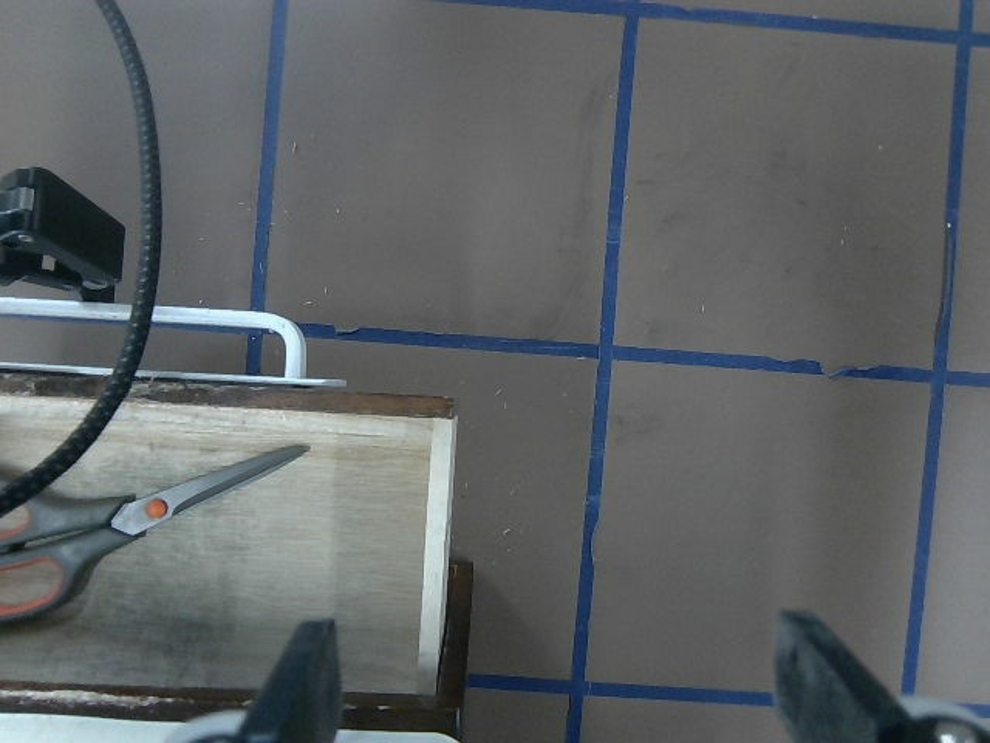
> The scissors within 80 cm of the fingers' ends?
Yes.
